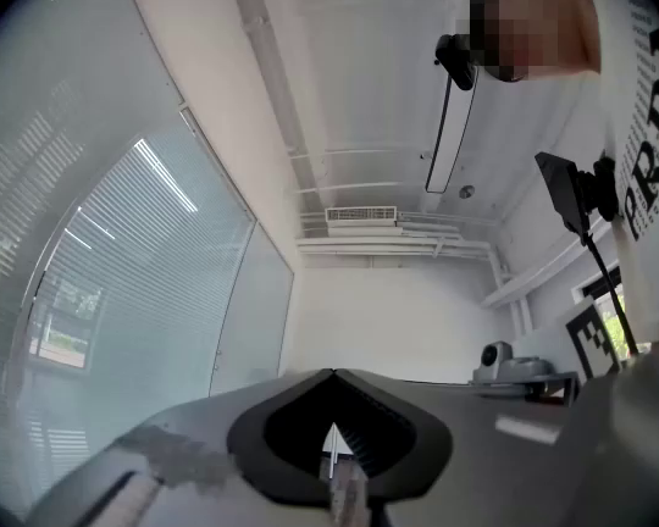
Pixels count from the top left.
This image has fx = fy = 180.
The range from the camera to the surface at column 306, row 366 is 2.12 m.
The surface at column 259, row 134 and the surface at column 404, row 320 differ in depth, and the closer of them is the surface at column 259, row 134.
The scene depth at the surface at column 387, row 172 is 2.23 m.
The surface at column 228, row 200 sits 1.26 m from the camera.
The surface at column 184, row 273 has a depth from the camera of 0.90 m.
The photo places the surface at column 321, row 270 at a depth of 2.81 m.
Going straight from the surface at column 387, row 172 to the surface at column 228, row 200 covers 1.93 m.
